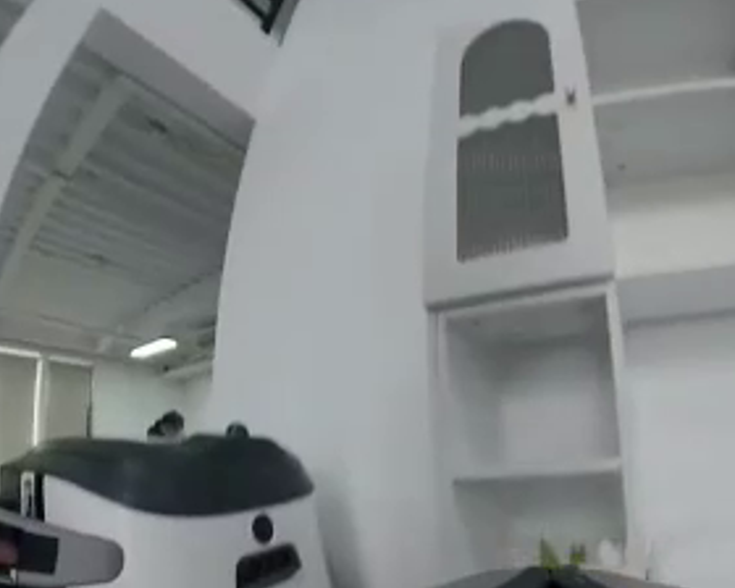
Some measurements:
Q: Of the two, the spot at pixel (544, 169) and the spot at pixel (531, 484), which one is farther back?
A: the spot at pixel (531, 484)
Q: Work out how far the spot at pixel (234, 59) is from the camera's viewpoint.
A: ~69.1 inches
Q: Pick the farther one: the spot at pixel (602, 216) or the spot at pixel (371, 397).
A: the spot at pixel (371, 397)
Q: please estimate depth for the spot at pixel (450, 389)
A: ~23.3 inches
